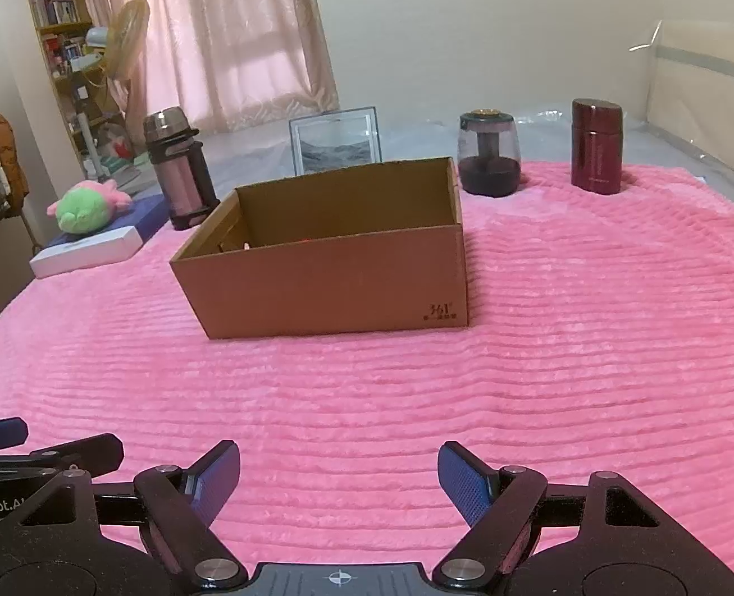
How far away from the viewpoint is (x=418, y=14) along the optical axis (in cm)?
122.9

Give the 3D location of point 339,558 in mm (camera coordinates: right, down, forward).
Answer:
(-18, 191, 267)

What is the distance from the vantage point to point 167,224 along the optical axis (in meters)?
0.980

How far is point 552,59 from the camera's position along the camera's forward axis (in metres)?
1.260

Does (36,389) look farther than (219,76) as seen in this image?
No

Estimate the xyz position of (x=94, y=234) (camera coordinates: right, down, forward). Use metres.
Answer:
(-0.668, -0.176, 0.878)

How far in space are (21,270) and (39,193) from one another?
0.431 meters

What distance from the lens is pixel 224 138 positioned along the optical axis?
2.132 metres

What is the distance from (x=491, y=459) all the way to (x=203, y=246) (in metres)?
0.434

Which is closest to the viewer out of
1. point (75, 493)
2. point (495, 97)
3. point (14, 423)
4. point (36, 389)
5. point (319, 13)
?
point (75, 493)

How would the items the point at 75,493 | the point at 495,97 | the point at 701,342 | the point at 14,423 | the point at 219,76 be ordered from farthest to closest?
1. the point at 219,76
2. the point at 495,97
3. the point at 701,342
4. the point at 14,423
5. the point at 75,493

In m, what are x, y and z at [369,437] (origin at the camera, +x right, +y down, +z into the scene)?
(0.003, 0.125, 0.365)

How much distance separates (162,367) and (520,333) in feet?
1.455

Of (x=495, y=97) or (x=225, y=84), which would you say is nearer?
(x=495, y=97)

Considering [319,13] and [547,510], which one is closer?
[547,510]

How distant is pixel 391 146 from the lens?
3.926ft

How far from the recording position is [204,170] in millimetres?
880

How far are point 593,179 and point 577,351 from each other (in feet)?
1.673

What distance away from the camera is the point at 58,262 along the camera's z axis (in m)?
0.850

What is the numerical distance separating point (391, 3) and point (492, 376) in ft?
4.530

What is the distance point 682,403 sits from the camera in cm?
32.6

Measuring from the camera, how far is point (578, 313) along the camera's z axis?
458 millimetres

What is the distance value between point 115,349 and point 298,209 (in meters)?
0.354
